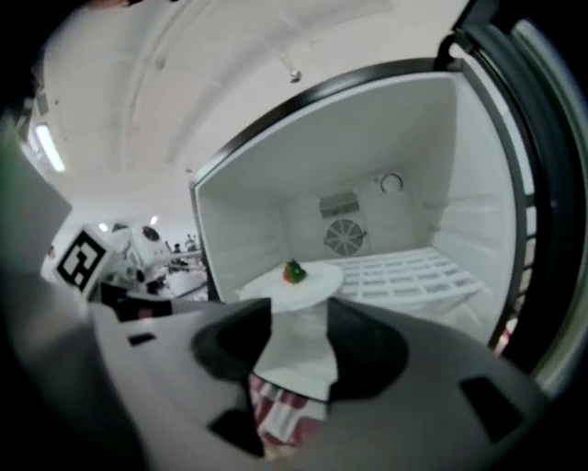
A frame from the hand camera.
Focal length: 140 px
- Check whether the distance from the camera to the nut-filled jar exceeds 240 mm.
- I don't see any nut-filled jar in this image.
- Which has the lower depth value, the spot at pixel (363, 140) or the spot at pixel (325, 219)?
- the spot at pixel (363, 140)
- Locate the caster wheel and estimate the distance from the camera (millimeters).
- I'd need a view that shows the caster wheel, and this one doesn't.
